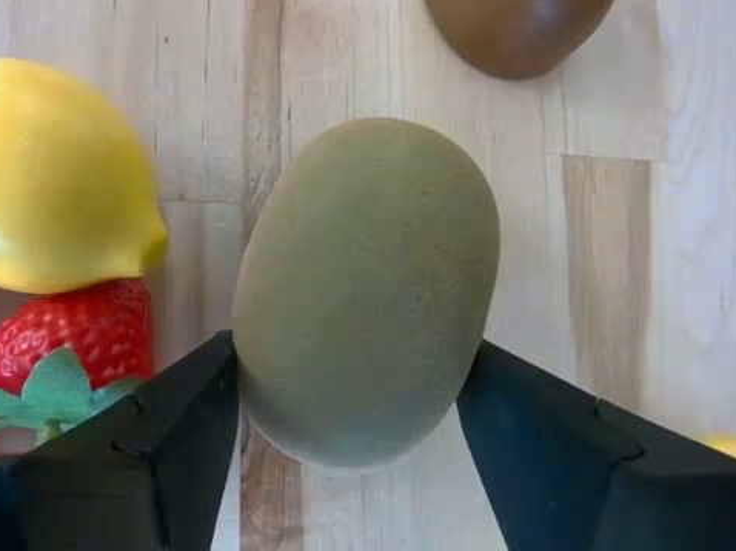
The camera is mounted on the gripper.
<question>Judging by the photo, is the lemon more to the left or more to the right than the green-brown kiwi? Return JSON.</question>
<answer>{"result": "left"}</answer>
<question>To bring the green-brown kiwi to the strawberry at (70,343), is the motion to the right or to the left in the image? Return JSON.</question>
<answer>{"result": "left"}</answer>
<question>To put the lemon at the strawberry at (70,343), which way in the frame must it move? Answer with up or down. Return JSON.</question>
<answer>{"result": "down"}</answer>
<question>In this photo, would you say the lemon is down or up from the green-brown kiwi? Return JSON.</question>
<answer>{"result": "up"}</answer>
